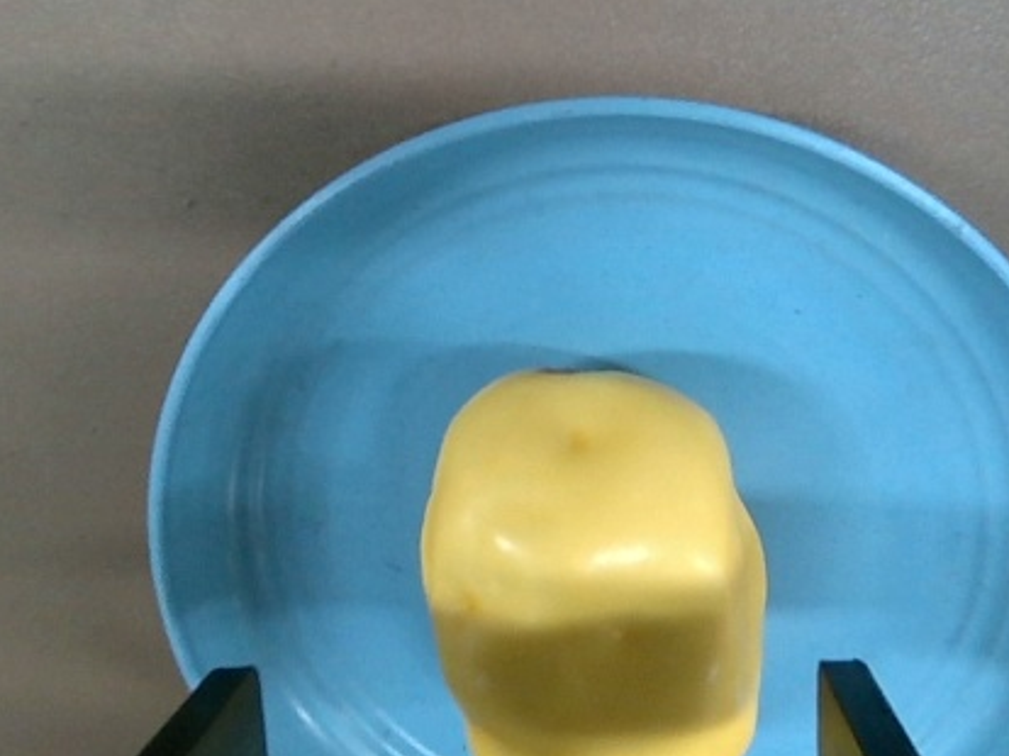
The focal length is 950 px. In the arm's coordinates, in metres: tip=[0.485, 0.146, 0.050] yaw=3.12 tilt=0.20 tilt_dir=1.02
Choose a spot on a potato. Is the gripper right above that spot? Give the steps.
Potato: at (593, 601)
Going straight down, the gripper lands at: (548, 671)
Error right in the picture ≈ 0.008 m
Error up in the picture ≈ 0.013 m
Picture right, in the arm's axes = (cos(yaw), sin(yaw)) = (cos(3.12), sin(3.12)) = (-1.000, 0.022)
Picture up, in the arm's axes = (-sin(yaw), cos(yaw)) = (-0.022, -1.000)
Move = error right × picture right + error up × picture up = 0.008 × (-1.000, 0.022) + 0.013 × (-0.022, -1.000) = (-0.008, -0.013) m
Goal = tip + move = (0.485, 0.146) + (-0.008, -0.013) = (0.477, 0.133) m
Distance to move = √((-0.008)² + (-0.013)²) = 0.015 m
Lined up (within 0.02 m)? 0.015 < 0.02, so yes
